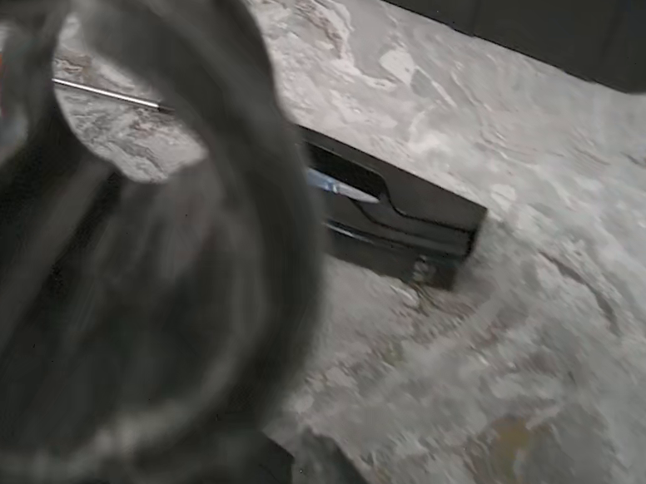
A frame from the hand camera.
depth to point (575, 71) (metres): 0.373
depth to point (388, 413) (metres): 0.254
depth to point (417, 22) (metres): 0.411
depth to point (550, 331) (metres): 0.281
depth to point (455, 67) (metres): 0.384
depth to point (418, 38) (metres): 0.401
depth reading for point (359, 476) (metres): 0.092
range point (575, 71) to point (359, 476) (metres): 0.336
